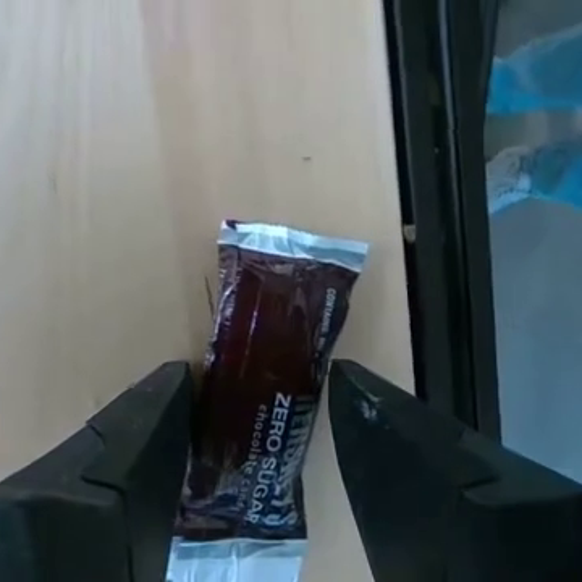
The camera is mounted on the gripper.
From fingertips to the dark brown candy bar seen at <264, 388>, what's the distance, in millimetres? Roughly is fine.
15mm.
